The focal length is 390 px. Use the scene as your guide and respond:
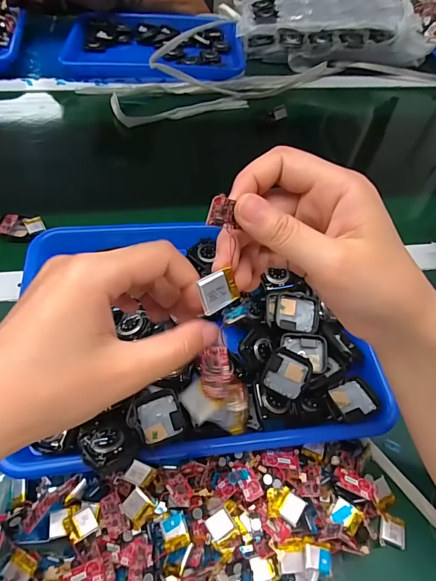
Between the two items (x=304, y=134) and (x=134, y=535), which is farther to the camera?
(x=304, y=134)

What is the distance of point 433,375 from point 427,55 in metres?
0.800

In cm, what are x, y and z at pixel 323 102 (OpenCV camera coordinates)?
(22.4, -40.1, 82.9)

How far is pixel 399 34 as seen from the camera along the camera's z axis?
0.716m

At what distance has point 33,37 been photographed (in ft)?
2.639

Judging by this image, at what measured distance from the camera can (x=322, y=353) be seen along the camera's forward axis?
0.355 meters

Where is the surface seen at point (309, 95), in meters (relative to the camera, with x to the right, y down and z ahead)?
(0.191, -0.408, 0.813)

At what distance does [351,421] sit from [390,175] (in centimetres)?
182.3

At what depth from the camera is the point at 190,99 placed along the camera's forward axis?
68.7cm

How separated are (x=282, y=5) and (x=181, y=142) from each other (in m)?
0.344

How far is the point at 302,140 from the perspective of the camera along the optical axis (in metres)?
2.174

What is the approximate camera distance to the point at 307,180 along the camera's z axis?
196 millimetres

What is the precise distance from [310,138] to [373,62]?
150.8 centimetres

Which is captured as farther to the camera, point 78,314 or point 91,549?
point 91,549

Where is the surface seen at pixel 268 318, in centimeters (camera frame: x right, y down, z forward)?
(4.7, 2.6, 36.7)

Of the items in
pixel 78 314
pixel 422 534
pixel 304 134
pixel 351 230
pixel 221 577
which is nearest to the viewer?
pixel 78 314

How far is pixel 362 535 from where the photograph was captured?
0.290 meters

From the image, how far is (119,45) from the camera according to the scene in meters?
0.768

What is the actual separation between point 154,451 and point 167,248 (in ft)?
0.569

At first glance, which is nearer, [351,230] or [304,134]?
[351,230]

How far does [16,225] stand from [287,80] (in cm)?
52.6

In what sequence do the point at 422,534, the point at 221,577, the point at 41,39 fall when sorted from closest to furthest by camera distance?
1. the point at 221,577
2. the point at 422,534
3. the point at 41,39

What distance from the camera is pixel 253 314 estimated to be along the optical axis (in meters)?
0.373
